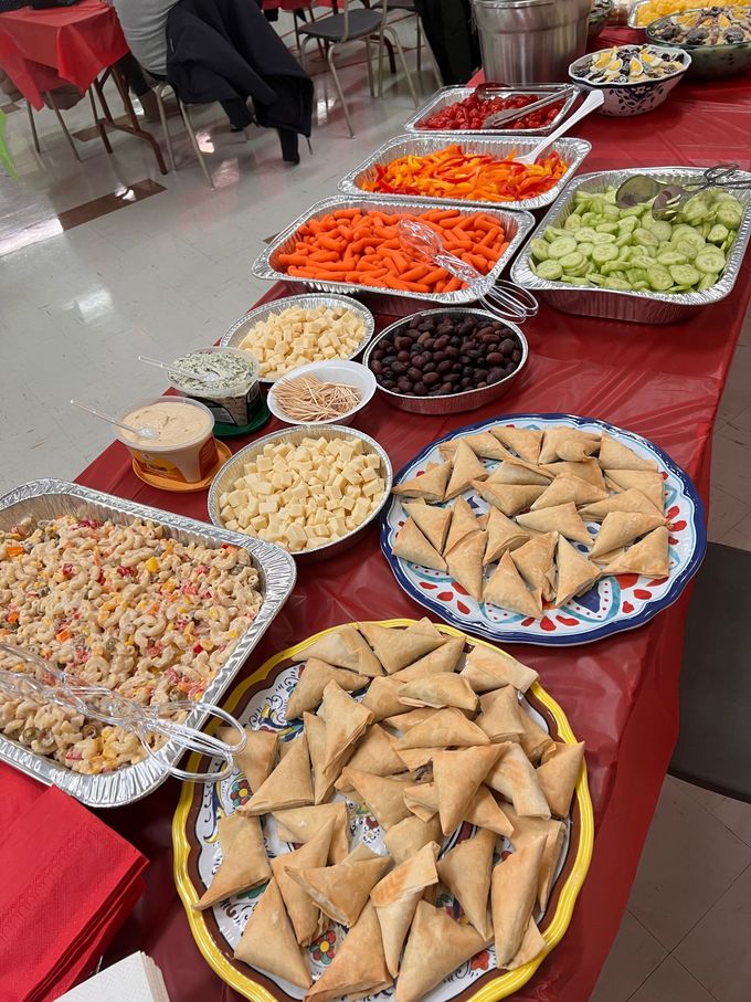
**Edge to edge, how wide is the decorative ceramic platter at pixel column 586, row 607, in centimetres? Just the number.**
36.7

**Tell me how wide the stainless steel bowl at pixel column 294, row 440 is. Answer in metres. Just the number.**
0.233

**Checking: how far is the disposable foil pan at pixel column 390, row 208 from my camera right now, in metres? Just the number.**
1.784

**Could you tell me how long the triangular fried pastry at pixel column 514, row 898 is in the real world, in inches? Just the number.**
4.7

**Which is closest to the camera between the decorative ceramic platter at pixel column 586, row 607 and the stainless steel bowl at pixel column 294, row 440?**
decorative ceramic platter

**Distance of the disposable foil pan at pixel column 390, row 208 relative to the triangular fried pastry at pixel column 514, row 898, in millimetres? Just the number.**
1287

